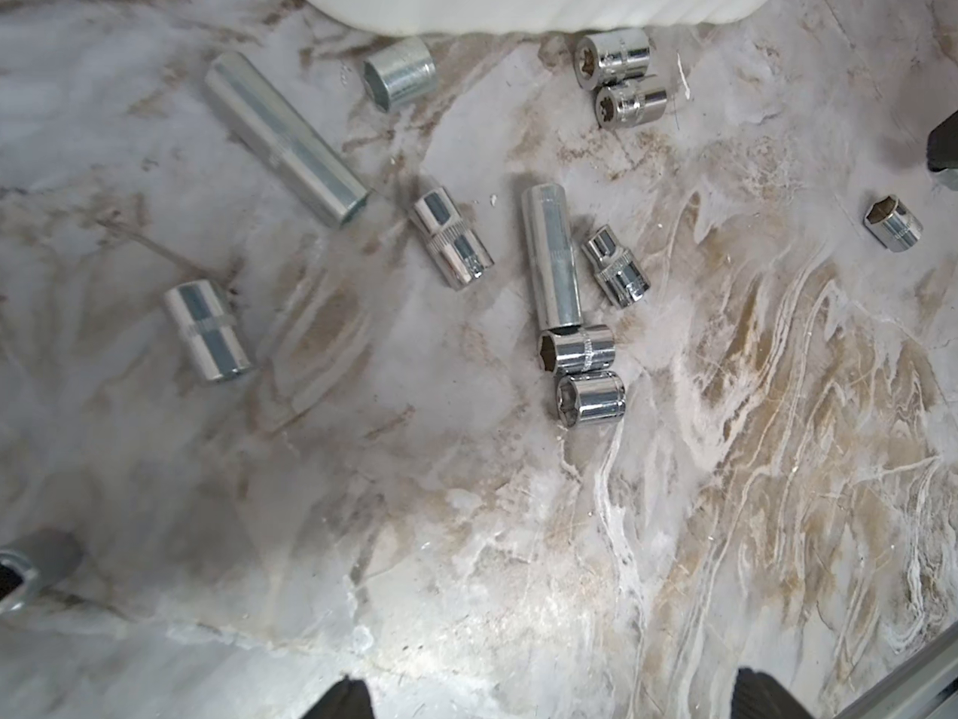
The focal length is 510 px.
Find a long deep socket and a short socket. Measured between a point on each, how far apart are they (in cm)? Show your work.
Long deep socket: pixel (544, 203), depth ≈ 18.0 cm
Short socket: pixel (630, 102), depth ≈ 19.7 cm
Difference across the image ≈ 5.4 cm
Depth difference = 19.7 - 18.0 = 1.7 cm
Distance = √(difference across the image² + depth difference²) = √(5.4² + 1.7²) = 5.7 cm
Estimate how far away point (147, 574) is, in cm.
14.3
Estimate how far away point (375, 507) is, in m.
0.169
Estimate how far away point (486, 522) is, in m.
0.185
